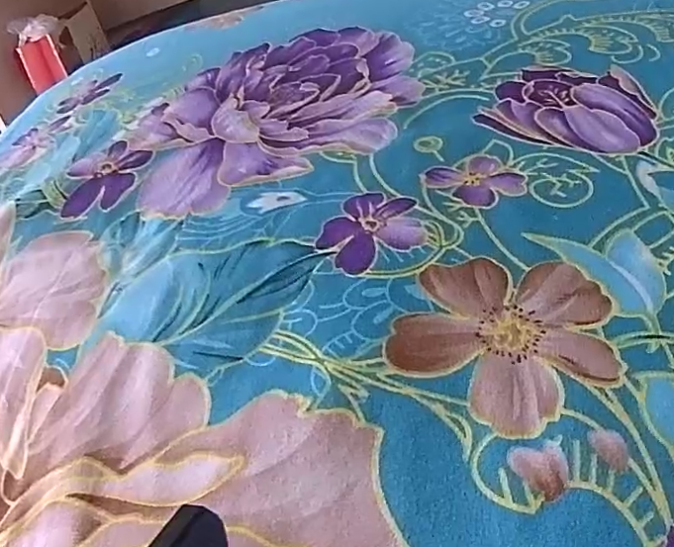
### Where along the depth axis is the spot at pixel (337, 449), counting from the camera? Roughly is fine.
18 centimetres.

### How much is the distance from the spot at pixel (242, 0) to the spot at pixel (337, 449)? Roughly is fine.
180 centimetres.

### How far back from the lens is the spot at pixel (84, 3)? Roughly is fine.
137 centimetres.

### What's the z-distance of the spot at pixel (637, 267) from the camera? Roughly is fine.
20 centimetres.

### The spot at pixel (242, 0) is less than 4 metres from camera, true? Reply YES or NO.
YES.

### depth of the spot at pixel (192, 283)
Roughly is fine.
26 centimetres.

